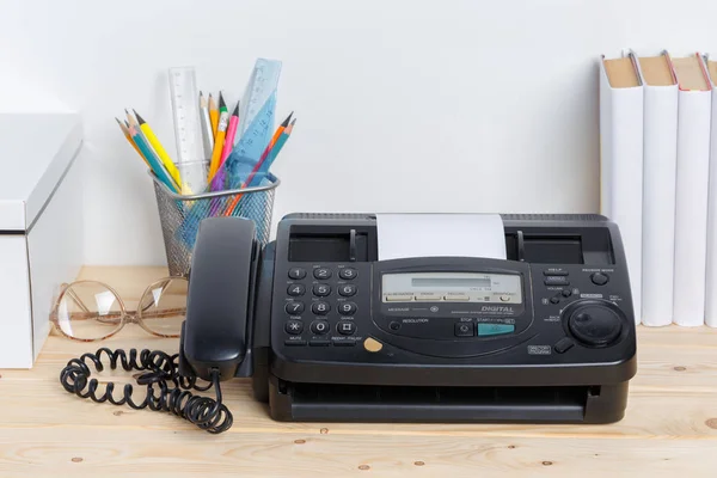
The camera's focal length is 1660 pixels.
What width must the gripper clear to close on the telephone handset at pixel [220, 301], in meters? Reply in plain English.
To grasp the telephone handset at pixel [220, 301], the gripper must open about 0.05 meters.

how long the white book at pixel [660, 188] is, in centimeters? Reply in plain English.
The longest measurement of the white book at pixel [660, 188] is around 24 centimeters.

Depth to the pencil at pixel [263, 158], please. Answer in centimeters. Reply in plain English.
Seen from the camera, the pencil at pixel [263, 158] lies at a depth of 147 centimeters.

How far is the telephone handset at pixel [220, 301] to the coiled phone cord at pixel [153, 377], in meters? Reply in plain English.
The coiled phone cord at pixel [153, 377] lies at a distance from the telephone handset at pixel [220, 301] of about 0.11 meters.

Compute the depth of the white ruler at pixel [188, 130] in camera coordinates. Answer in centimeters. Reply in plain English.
The distance from the camera to the white ruler at pixel [188, 130] is 151 centimeters.

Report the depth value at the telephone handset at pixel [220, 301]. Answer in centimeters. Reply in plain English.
The camera is separated from the telephone handset at pixel [220, 301] by 128 centimeters.

